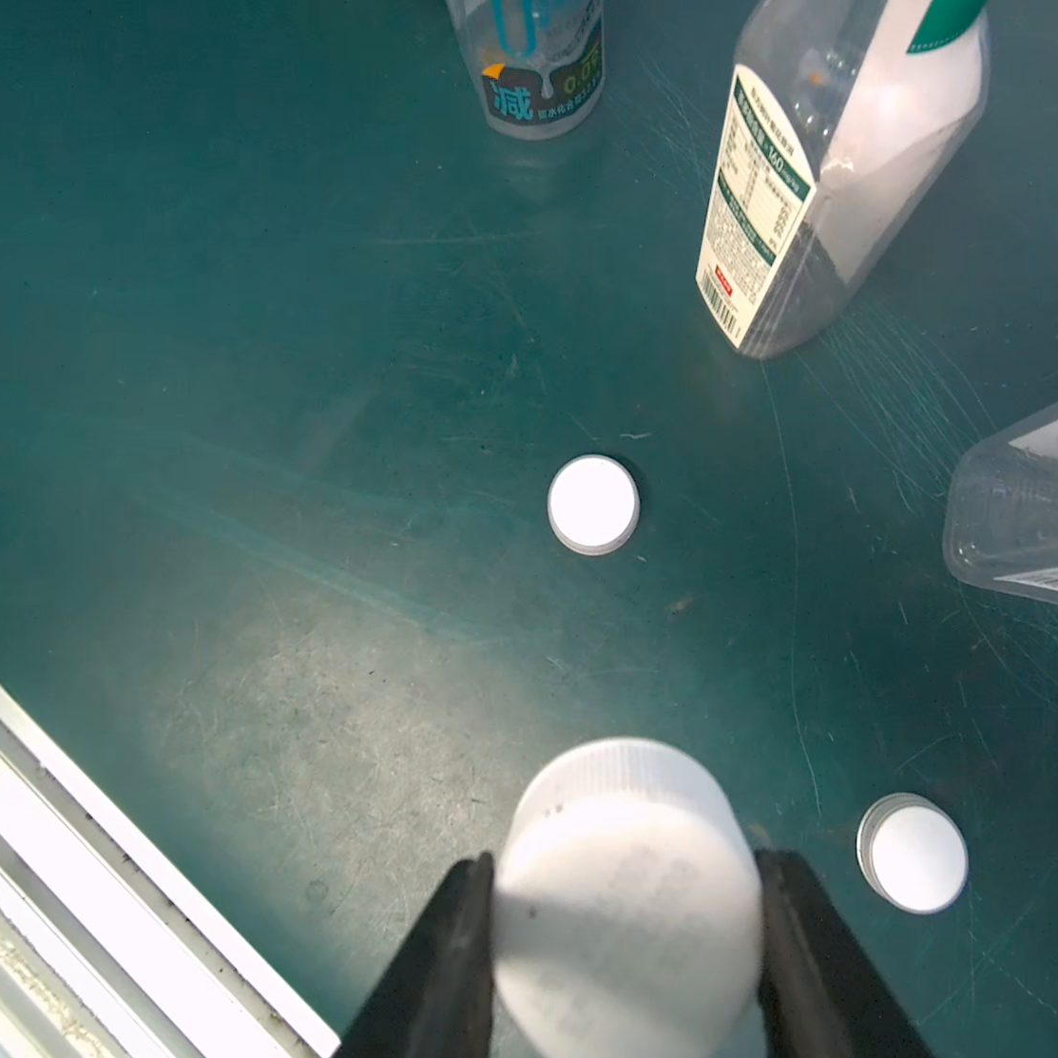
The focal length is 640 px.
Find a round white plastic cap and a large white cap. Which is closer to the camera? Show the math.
Round white plastic cap: at (593, 501), depth ≈ 28.4 cm
Large white cap: at (625, 873), depth ≈ 8.2 cm
Depths: 8.2 < 28.4
Closer to the camera: large white cap
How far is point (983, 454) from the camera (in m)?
0.270
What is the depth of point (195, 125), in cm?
31.9
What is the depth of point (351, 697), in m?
0.278
